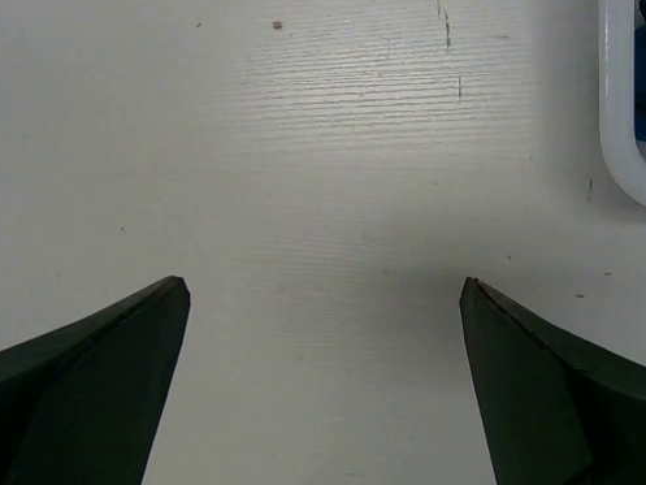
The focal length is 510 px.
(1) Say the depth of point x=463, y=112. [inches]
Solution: Maybe 12.6in.
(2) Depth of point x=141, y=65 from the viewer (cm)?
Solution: Maybe 36.2cm.
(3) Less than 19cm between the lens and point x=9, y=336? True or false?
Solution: false
